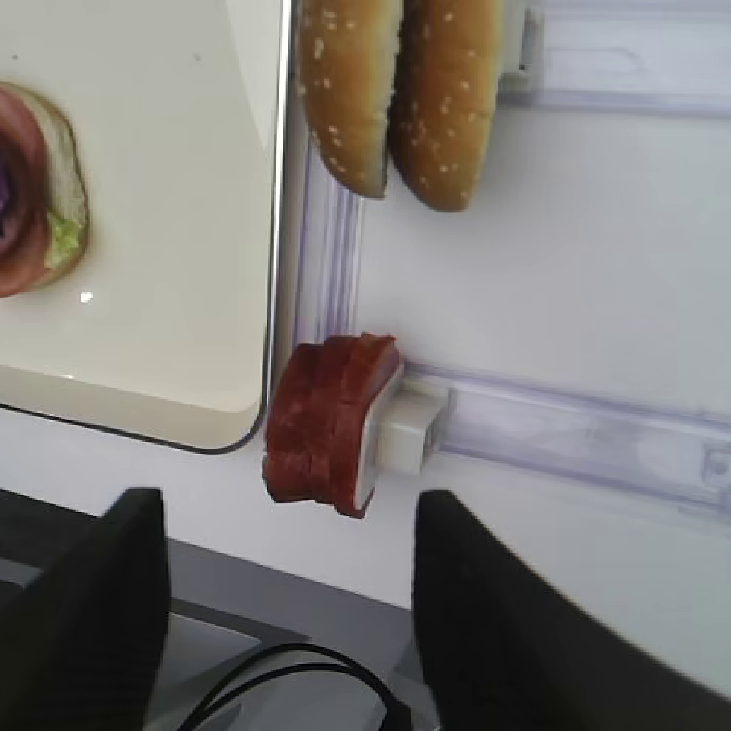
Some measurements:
How much length does the meat patties at (326, 419) have? Use centimeters. Return JSON. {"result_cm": 6.1}
The meat patties at (326, 419) — how wide is it in reality? Use centimeters. Return JSON. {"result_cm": 3.7}
How far away from the viewer does the meat patties at (326, 419) sit? Use centimeters. Return JSON. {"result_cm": 24.6}
